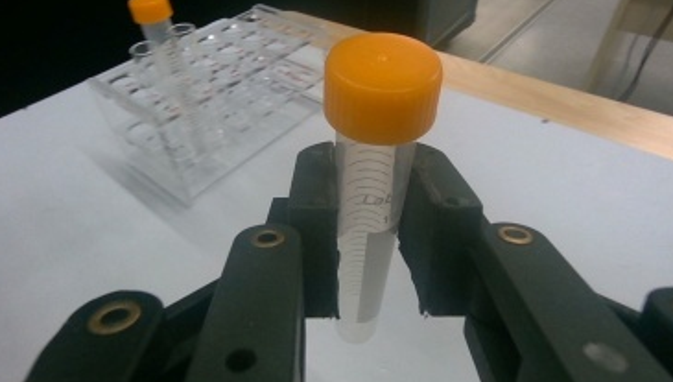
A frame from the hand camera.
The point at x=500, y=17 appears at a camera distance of 208.4 cm.
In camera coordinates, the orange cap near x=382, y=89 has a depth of 5.8 cm.
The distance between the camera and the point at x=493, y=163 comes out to 29.6 cm.
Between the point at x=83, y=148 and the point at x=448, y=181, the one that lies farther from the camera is the point at x=83, y=148.
